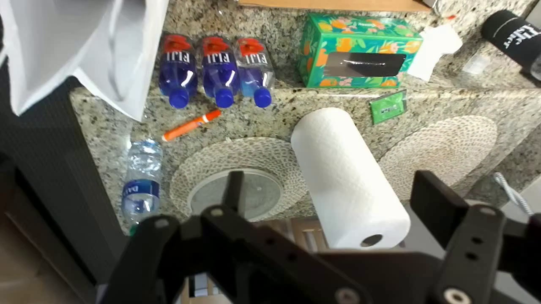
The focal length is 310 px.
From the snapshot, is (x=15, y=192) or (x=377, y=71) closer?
(x=377, y=71)

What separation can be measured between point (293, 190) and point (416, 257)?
0.733 metres

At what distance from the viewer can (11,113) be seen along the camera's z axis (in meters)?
1.402

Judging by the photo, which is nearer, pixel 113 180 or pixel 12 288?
pixel 113 180

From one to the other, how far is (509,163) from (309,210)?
68.9 centimetres

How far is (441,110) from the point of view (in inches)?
29.53

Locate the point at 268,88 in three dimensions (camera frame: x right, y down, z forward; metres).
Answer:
(-0.008, -0.115, 0.556)

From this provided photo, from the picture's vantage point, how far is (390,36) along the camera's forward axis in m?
0.595

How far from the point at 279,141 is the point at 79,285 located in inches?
91.97

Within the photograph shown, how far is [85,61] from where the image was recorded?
0.312 metres

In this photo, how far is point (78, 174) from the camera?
1.736 meters

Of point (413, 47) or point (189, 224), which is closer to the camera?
point (189, 224)

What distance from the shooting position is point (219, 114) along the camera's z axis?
1.935ft

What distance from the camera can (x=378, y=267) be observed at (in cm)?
9.0

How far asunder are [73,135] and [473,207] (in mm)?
1783

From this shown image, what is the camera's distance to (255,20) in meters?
0.603

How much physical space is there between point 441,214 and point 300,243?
4.766 feet

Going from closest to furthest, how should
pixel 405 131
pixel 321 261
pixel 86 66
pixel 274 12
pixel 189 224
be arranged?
pixel 321 261 < pixel 189 224 < pixel 86 66 < pixel 274 12 < pixel 405 131

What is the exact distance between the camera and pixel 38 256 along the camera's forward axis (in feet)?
5.819

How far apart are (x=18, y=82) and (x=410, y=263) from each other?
0.333 m

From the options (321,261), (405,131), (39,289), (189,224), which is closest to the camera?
(321,261)

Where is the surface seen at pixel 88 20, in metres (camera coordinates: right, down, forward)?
(-0.216, -0.156, 0.366)

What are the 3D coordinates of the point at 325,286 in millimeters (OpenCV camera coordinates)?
(12, 31, 72)
